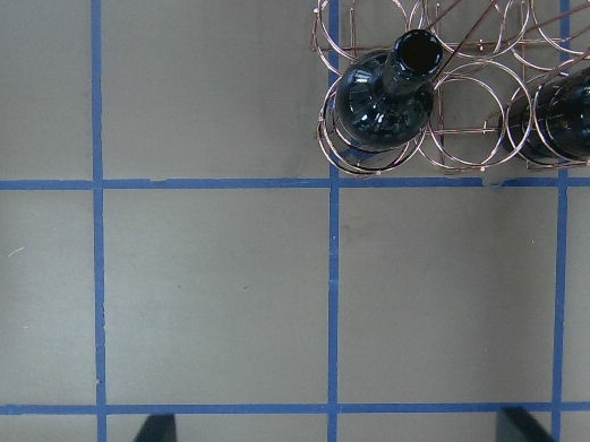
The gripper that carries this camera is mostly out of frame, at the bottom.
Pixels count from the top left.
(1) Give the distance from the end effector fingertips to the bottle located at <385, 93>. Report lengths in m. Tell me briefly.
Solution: Approximately 0.245 meters.
